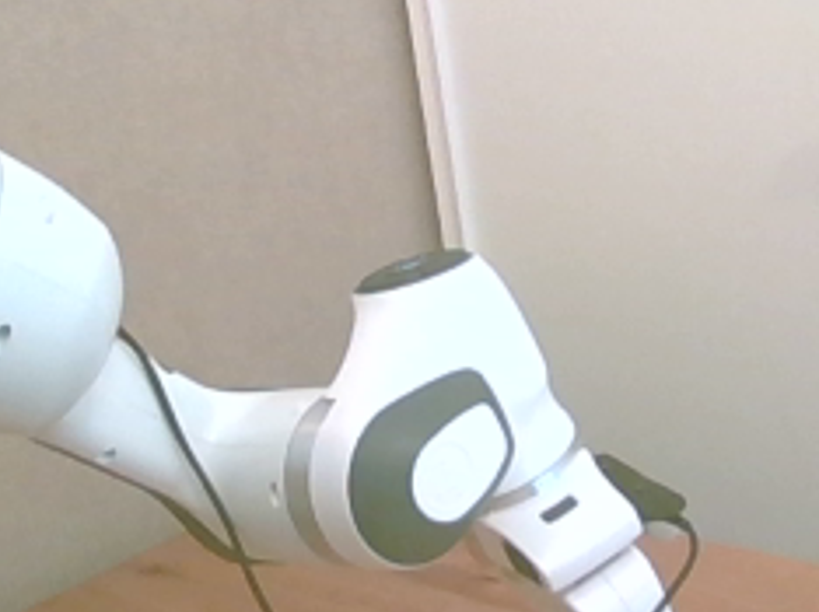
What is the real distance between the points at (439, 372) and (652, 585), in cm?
16.4
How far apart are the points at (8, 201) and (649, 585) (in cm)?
38.8
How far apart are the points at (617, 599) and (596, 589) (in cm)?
1.2
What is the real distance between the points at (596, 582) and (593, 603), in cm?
1.2
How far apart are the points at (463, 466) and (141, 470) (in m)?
0.165
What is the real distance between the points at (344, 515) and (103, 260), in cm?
18.6
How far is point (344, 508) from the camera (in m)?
0.671
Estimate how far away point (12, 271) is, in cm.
52.0
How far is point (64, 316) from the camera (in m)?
0.538
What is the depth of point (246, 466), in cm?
72.0
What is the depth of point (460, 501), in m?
0.691
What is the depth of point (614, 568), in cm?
74.3
